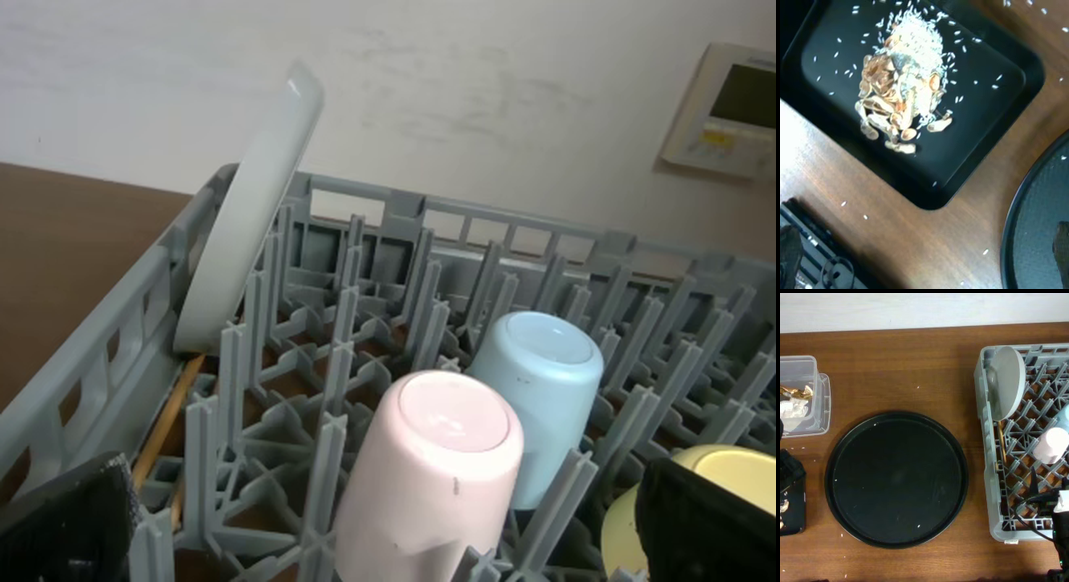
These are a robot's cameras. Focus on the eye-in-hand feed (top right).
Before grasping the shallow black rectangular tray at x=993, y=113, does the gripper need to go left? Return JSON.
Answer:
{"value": false}
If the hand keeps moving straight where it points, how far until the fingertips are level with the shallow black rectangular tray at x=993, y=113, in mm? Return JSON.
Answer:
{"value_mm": 199}
